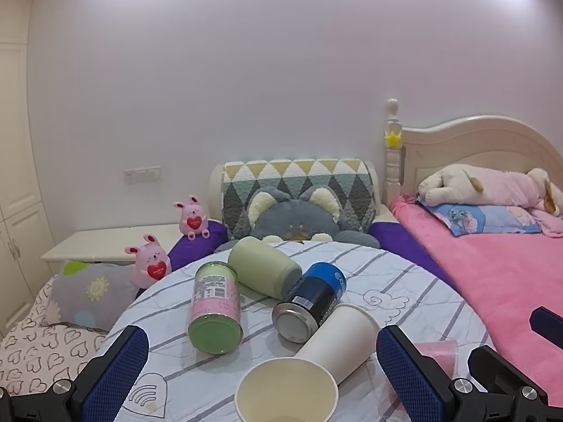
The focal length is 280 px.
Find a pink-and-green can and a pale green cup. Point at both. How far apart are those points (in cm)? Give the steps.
Pink-and-green can: at (215, 307), depth ≈ 31.1 cm
Pale green cup: at (264, 267), depth ≈ 41.2 cm
Offset in the image plane ≈ 7.0 cm
Depth offset = 41.2 - 31.1 = 10.1 cm
Total distance = sqrt(offset in the image plane^2 + depth offset^2) = sqrt(7.0^2 + 10.1^2) = 12.3 cm
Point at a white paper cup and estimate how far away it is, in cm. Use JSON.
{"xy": [287, 406], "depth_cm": 22.2}
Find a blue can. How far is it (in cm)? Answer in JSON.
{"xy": [311, 301], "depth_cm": 32.1}
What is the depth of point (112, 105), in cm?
120.7
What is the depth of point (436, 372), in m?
0.070
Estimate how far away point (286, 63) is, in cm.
105.9
